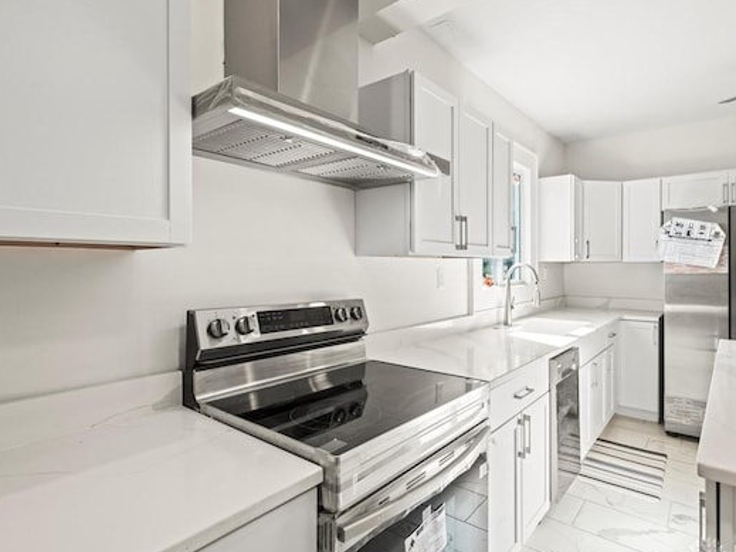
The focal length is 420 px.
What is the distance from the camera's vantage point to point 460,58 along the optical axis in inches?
108

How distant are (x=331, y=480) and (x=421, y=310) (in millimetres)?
1545

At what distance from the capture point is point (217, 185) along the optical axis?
4.80 ft

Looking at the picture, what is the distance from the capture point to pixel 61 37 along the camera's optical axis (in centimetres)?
84

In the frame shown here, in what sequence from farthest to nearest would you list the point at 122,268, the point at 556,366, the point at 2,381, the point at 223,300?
1. the point at 556,366
2. the point at 223,300
3. the point at 122,268
4. the point at 2,381

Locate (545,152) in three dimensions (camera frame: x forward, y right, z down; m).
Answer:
(4.13, 1.79, -1.24)

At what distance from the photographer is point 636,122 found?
3.83 m

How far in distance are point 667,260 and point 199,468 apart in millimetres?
3558

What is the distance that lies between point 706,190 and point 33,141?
14.6ft

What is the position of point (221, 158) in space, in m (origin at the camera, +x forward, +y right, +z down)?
(1.46, -0.50, -0.40)

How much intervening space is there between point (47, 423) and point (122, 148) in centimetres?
71

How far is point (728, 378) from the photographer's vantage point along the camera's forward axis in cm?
135

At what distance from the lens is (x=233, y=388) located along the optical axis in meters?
1.36

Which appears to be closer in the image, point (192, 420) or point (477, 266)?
point (192, 420)

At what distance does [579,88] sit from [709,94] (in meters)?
1.06

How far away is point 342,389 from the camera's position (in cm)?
146

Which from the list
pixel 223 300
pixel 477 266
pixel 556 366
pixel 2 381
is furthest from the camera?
pixel 477 266

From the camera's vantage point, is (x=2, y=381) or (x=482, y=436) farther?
(x=482, y=436)

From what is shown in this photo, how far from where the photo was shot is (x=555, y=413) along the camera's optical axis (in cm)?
212

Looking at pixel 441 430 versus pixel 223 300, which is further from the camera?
pixel 223 300

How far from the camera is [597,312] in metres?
3.90

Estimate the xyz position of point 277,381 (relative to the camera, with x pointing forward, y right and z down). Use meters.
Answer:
(1.48, -0.31, 0.37)

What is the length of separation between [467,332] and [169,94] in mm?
2189
